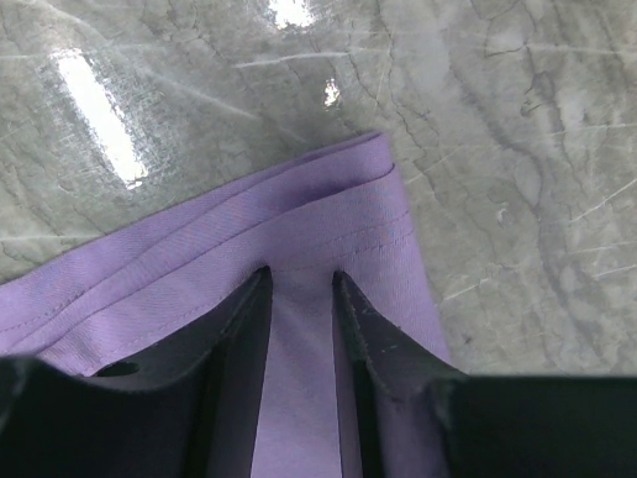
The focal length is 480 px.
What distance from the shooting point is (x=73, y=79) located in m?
0.130

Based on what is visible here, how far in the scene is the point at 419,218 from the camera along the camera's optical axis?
152 mm

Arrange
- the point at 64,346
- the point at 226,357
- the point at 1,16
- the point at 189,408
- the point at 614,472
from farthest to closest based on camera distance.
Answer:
the point at 64,346 → the point at 1,16 → the point at 226,357 → the point at 189,408 → the point at 614,472

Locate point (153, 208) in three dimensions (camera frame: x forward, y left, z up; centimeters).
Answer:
(14.3, 4.9, 0.9)

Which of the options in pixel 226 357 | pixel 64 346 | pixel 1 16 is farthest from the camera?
pixel 64 346

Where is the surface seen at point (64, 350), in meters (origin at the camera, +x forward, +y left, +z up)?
(0.153, 0.080, -0.035)

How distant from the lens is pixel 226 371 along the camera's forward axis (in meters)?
0.085

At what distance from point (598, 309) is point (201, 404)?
0.496ft

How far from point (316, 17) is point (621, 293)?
0.138m

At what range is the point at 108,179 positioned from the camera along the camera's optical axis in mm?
139

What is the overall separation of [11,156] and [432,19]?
0.125 meters

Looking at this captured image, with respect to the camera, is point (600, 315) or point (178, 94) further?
point (600, 315)

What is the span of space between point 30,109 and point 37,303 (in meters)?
0.058

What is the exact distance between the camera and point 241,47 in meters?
0.131

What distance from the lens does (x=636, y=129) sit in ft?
0.486

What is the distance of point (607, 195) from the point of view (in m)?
0.155

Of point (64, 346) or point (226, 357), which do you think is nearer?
point (226, 357)

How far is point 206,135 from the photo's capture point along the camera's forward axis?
0.452ft

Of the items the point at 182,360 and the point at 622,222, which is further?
the point at 622,222

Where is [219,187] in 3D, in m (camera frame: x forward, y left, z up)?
(0.143, 0.029, 0.015)

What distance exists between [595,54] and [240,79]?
0.105 metres

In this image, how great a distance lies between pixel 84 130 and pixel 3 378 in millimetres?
117

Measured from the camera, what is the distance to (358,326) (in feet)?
0.323
